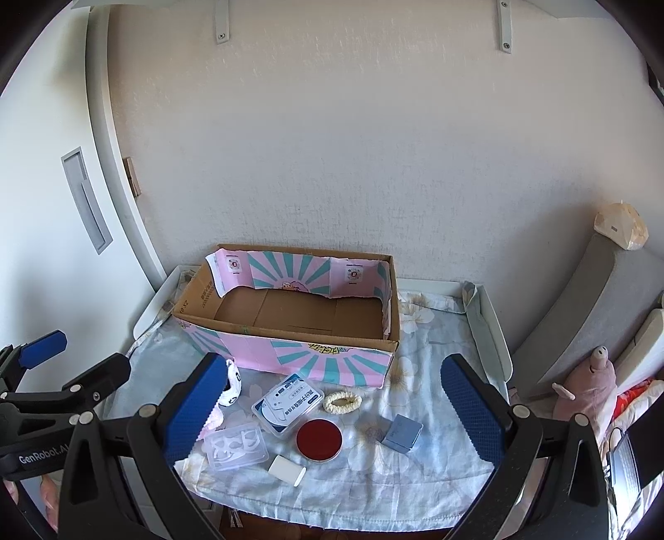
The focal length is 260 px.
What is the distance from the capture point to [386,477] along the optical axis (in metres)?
0.25

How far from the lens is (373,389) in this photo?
1.206ft

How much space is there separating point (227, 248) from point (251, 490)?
1.422ft

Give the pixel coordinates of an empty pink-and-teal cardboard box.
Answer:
(291, 347)

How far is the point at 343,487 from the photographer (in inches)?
9.72

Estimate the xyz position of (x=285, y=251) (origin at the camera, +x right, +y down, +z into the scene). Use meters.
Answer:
(-0.080, -0.062, 0.469)

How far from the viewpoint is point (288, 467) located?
266mm

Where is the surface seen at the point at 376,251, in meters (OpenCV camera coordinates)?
(0.087, -0.060, 0.456)

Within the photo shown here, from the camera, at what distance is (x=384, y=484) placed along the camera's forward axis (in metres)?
0.24

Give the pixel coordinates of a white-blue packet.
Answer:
(289, 402)

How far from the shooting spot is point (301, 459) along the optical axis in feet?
0.93

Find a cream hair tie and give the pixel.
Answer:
[342,402]

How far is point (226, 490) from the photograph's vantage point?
23.5 cm

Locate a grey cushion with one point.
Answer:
[581,316]

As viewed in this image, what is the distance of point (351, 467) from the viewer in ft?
0.88

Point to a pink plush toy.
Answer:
[585, 386]

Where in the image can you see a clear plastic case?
(237, 447)
